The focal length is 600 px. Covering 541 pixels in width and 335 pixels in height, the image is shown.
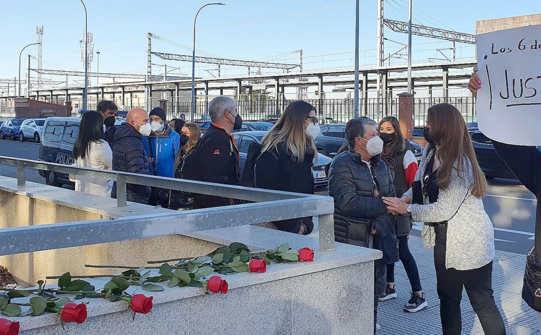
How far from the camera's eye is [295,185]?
4.32 m

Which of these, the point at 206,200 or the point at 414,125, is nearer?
the point at 206,200

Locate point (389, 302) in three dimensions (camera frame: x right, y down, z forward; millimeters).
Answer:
(1069, 1215, 5422)

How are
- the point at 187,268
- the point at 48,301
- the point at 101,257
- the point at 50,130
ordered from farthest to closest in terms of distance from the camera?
the point at 50,130 → the point at 101,257 → the point at 187,268 → the point at 48,301

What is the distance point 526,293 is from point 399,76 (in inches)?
1862

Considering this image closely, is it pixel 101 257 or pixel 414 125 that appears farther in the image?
pixel 414 125

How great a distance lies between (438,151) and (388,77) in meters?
46.2

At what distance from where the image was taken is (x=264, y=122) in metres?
31.8

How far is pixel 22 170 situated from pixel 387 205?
13.9 feet

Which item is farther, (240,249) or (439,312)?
(439,312)

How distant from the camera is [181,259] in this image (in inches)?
117

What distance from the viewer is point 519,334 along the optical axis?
15.2ft

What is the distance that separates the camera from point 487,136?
3138 millimetres

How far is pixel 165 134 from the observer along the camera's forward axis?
7538mm

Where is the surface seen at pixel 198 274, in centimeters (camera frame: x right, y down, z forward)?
(-31, 46, 262)

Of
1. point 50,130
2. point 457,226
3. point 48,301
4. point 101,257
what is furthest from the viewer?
point 50,130

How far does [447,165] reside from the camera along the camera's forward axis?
3679mm

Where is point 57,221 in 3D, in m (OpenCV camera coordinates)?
(-1.97, 0.50, 5.65)

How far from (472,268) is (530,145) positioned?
3.59 ft

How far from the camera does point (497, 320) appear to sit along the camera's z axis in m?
3.71

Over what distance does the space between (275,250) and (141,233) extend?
0.80 meters

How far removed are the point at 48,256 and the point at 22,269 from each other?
0.79m

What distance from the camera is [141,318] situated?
7.93 feet
